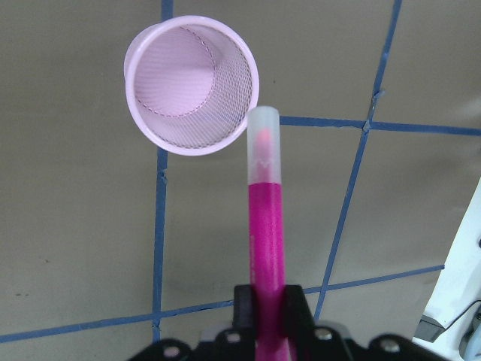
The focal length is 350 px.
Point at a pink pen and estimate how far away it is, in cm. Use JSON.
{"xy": [266, 233], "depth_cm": 15.7}
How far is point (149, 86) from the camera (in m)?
0.31
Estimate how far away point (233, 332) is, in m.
0.11
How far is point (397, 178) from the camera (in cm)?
47.2
